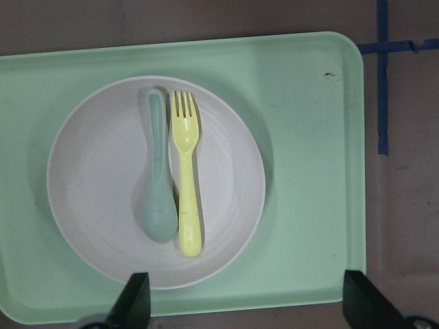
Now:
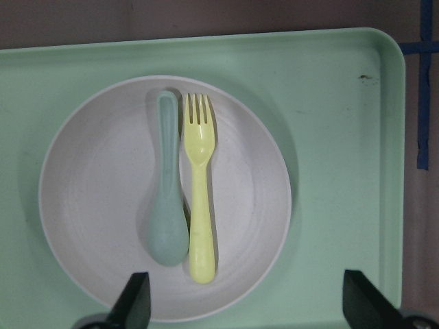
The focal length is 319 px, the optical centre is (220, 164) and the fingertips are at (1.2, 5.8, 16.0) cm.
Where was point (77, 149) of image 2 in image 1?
[78, 141]
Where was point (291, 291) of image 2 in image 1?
[269, 263]
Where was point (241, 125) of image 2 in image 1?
[221, 117]
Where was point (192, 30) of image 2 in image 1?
[177, 36]
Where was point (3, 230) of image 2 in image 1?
[15, 213]
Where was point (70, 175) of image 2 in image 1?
[74, 163]
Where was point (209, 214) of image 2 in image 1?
[195, 195]
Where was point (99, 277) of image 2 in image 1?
[100, 252]
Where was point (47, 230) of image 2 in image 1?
[54, 211]
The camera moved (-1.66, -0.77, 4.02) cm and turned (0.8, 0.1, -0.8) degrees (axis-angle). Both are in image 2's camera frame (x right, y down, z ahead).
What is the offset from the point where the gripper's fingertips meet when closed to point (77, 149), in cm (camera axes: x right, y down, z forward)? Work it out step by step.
In image 1: (78, 141)
Lens distortion: small
Without the rotation = (78, 141) rotated by (-0.8, -0.1, 0.8) degrees = (78, 143)
Disparity in y = 143 - 149 = -6 px, too small to triangulate
Depth by eye ~ 25.9 cm
Right of the camera = (x - centre x) * depth / focal length = (77 - 220) * 25.9 / 319 = -11.6 cm
Down from the camera = (y - centre y) * depth / focal length = (149 - 164) * 25.9 / 319 = -1.2 cm
Offset = (right, down, depth) - fingertips = (-11.6, -1.2, 25.9) - (1.2, 5.8, 16.0) = (-12.8, -7.0, 9.9) cm
Would closing now pinch that exact spot? no
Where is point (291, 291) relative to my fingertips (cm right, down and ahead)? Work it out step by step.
In image 1: (269, 263)
Lens distortion: small
Without the rotation = (269, 263) rotated by (-0.8, -0.1, 0.8) degrees = (267, 269)
Disparity in x = 267 - 291 = -24 px
Pixels from centre = 267 - 220 = 47 px
Depth = (focal length * move right - pixels from centre * move ahead) / disparity = (319 * (-1.66) - 47 * 4.02) / (-24) = (-529.54 - 188.94) / (-24) = -718.48 / (-24) = 29.9 cm
Right of the camera = (x - centre x) * depth / focal length = (291 - 220) * 29.9 / 319 = 6.7 cm
Down from the camera = (y - centre y) * depth / focal length = (291 - 164) * 29.9 / 319 = 11.9 cm
Offset = (right, down, depth) - fingertips = (6.7, 11.9, 29.9) - (1.2, 5.8, 16.0) = (5.5, 6.1, 13.9) cm
Would closing now pinch that exact spot? no
